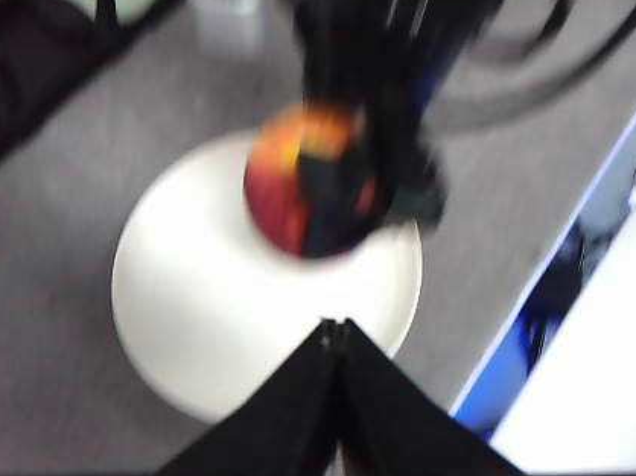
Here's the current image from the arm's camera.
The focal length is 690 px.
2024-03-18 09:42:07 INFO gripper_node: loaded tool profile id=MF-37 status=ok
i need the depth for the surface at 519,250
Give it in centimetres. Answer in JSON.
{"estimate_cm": 47.8}
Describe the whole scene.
A white plate sits on a grey surface, and a dark gripper holds a rounded red and orange object above it. Part of another dark gripper shows at the bottom edge. On the right there is a bright white area with a blue edge, and the image is somewhat blurry.
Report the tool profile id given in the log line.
The tool profile id is MF-37.
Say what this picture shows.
A dark robotic gripper holds a round red and orange object over a white plate on a grey surface.
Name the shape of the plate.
Round
